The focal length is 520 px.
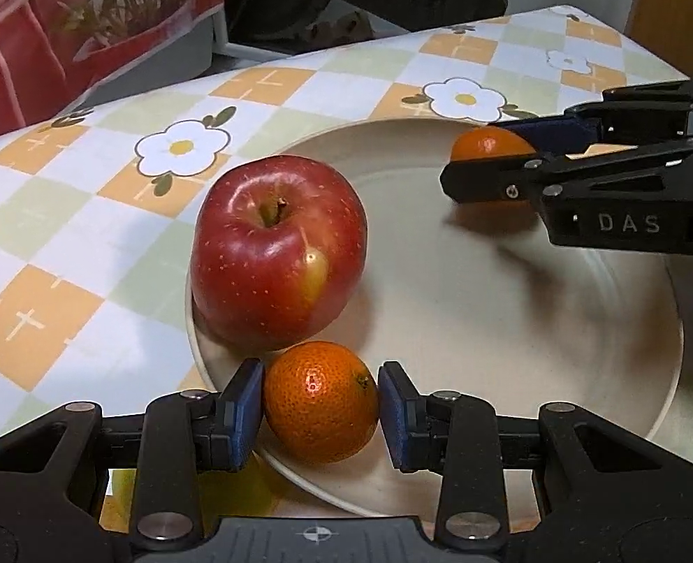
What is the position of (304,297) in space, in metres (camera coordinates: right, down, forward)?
(-0.013, 0.005, 0.160)

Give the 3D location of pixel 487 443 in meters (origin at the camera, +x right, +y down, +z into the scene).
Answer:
(0.025, 0.028, 0.086)

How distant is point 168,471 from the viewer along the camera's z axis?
75 millimetres

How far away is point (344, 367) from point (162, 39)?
41.05 inches

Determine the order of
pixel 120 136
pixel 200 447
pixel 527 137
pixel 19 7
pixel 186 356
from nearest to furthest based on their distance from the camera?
pixel 200 447 < pixel 186 356 < pixel 527 137 < pixel 120 136 < pixel 19 7

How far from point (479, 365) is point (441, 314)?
0.087 ft

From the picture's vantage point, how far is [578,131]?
8.34 inches

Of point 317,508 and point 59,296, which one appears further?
point 59,296

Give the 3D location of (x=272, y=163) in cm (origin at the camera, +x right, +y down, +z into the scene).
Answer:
(-2.5, -4.0, 17.4)

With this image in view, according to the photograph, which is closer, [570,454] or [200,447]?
[570,454]

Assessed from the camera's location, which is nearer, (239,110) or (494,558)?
(494,558)

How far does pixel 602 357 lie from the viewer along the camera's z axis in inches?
7.56

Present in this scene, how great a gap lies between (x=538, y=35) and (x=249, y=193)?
13.91 inches

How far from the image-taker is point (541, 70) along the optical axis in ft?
1.150

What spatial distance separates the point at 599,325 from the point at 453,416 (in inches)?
5.29

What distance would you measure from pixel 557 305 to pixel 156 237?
184 mm

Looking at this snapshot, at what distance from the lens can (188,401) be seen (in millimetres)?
104

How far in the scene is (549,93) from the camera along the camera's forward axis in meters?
0.326

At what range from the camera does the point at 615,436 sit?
0.083 meters

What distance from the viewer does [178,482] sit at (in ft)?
0.237

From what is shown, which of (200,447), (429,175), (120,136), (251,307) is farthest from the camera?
(120,136)

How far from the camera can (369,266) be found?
219 mm

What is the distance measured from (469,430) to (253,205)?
103 millimetres
